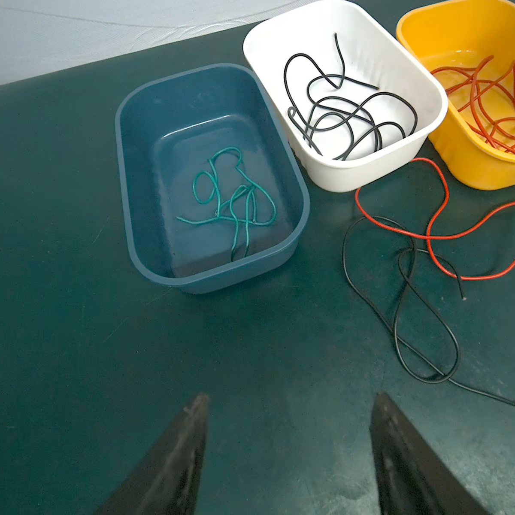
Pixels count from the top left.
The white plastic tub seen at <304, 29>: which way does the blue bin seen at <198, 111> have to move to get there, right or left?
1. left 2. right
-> 2
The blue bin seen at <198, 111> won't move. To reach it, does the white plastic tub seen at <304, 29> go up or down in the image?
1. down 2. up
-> 1
